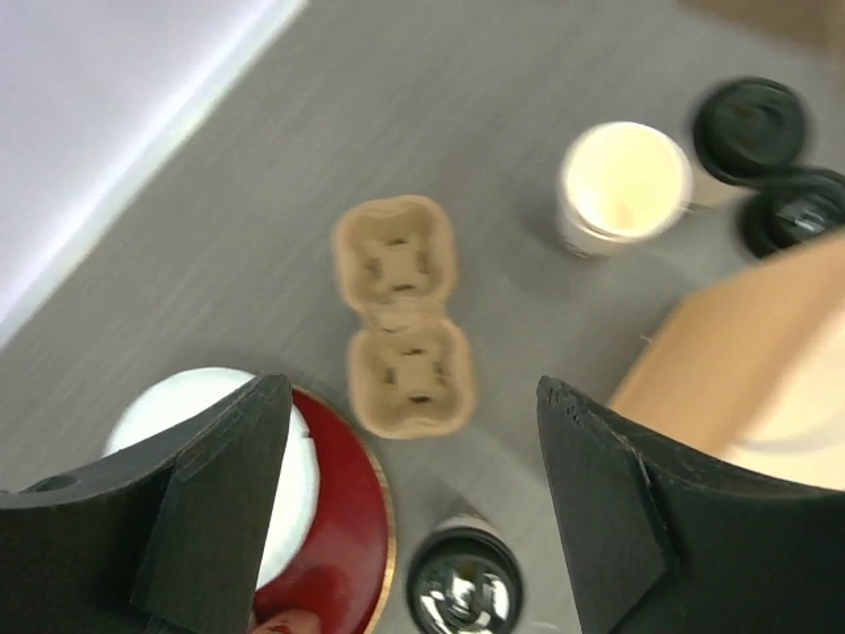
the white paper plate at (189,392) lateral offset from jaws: 0.22 m to the left.
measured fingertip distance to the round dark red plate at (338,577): 0.42 m.
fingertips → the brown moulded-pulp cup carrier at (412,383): 0.33 m.
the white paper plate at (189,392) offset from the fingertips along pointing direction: 0.18 m.
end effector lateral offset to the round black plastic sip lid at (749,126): 0.25 m to the right.
